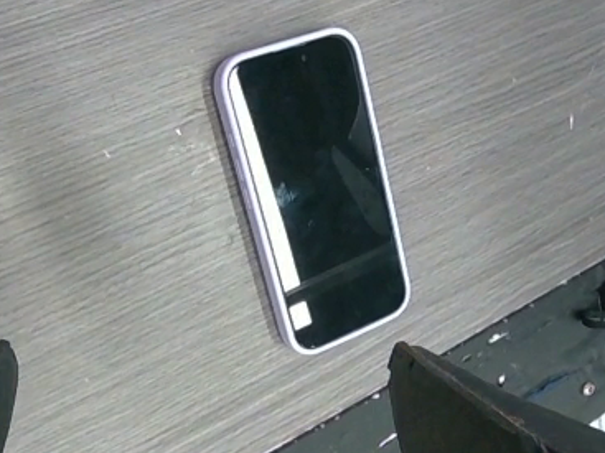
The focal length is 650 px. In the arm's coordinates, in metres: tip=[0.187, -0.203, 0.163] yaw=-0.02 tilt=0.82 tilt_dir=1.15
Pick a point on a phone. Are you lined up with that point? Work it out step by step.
Phone: pixel (292, 98)
Spot straight below the gripper: (73, 270)
Offset right in the image ≈ 0.101 m
Offset up in the image ≈ 0.078 m
Image right, in the arm's axes = (cos(yaw), sin(yaw)) = (cos(-0.02), sin(-0.02)) = (1.000, -0.020)
Image up, in the arm's axes = (-sin(yaw), cos(yaw)) = (0.020, 1.000)
Move = offset right * image right + offset up * image up = 0.101 * (1.000, -0.020) + 0.078 * (0.020, 1.000) = (0.103, 0.076) m
Target = tip + move = (0.187, -0.203) + (0.103, 0.076) = (0.290, -0.127) m
Distance to move = sqrt(0.103^2 + 0.076^2) = 0.128 m
Lined up (within 0.02 m)? 0.128 >= 0.02, so no
